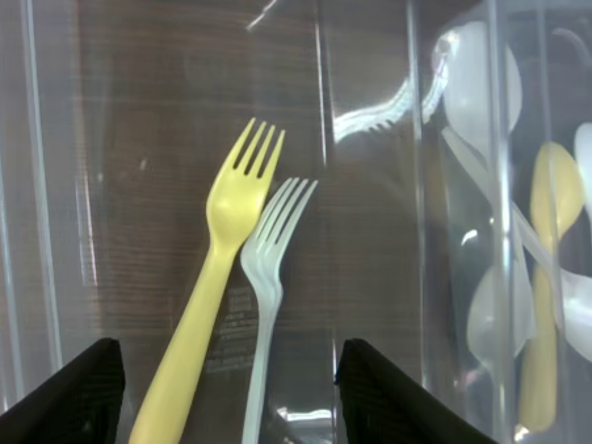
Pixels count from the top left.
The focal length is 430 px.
- As a shutter curtain closes across the frame starting from the left, which is hidden last, the white fork at (268,241) or the yellow spoon at (554,160)? Format: JSON
- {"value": "the yellow spoon"}
- To push the yellow spoon at (554,160) aside, should the gripper travel along the left or right part of the frame? Format: JSON
- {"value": "right"}
